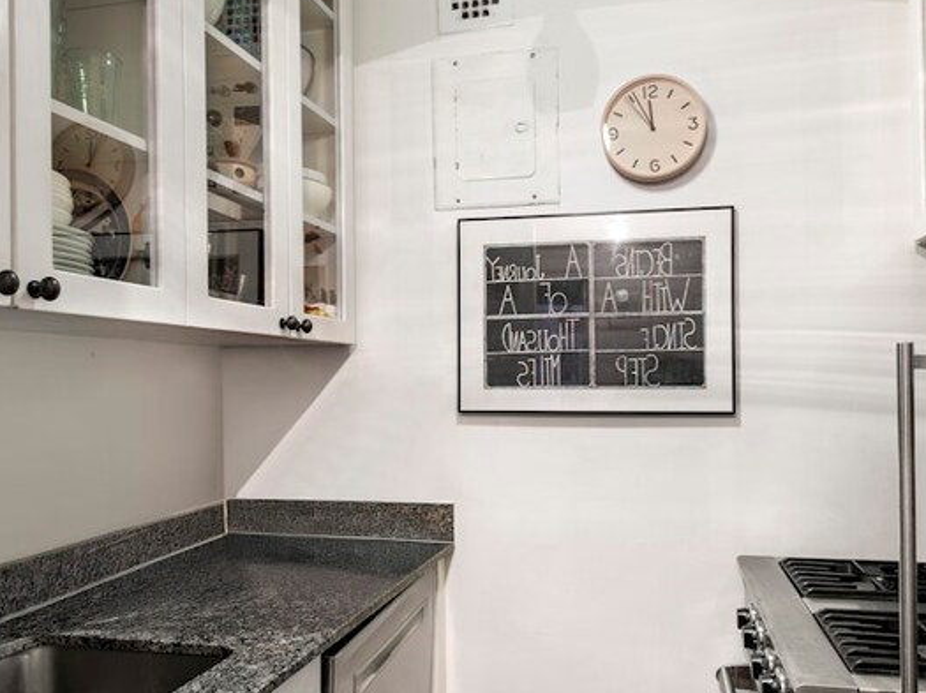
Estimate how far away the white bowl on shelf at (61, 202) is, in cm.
109.9
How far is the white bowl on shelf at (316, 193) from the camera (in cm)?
188.6
